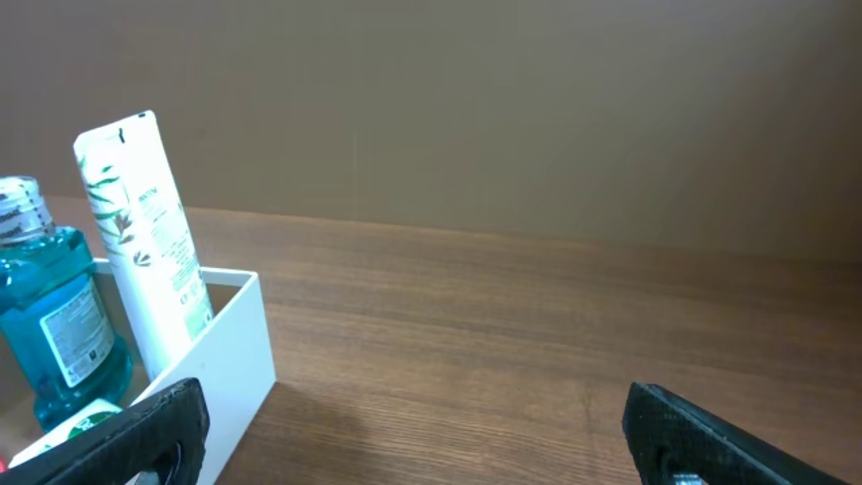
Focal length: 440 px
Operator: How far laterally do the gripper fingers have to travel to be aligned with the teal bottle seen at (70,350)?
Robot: Left 9.1 in.
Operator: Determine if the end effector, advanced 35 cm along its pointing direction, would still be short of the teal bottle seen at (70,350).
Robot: No.
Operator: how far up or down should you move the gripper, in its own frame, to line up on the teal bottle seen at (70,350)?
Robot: Down 4.3 in.
